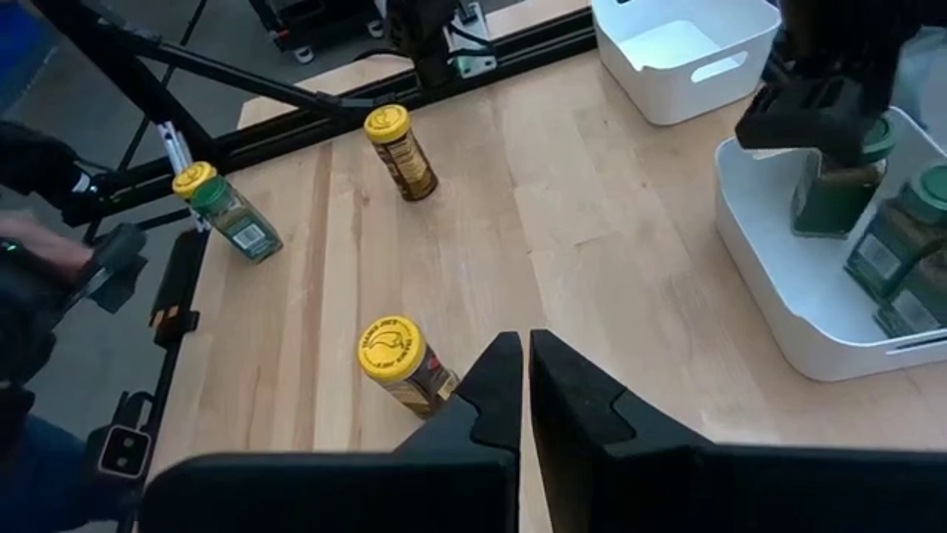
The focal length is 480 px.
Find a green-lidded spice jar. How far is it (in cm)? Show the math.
Location: (836, 190)
Opposite edges: (822, 163), (871, 195)
Size in the image = sqrt((871 - 822)**2 + (195 - 163)**2) = 59 px
True size ~ 4.6 cm
Distance from the camera = focal length * true size / size in the image = 480 * 4.6 / 59 = 37.4 cm
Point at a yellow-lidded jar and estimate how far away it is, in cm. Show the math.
Location: (400, 361)
Opposite edges: (383, 387), (426, 344)
Size in the image = sqrt((426 - 383)**2 + (387 - 344)**2) = 61 px
True size ~ 4.3 cm
Distance from the camera = focal length * true size / size in the image = 480 * 4.3 / 61 = 33.8 cm
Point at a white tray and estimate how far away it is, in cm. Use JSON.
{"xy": [830, 298], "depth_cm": 37.8}
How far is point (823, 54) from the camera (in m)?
0.28
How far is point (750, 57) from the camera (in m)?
0.48
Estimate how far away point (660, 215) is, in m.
0.47
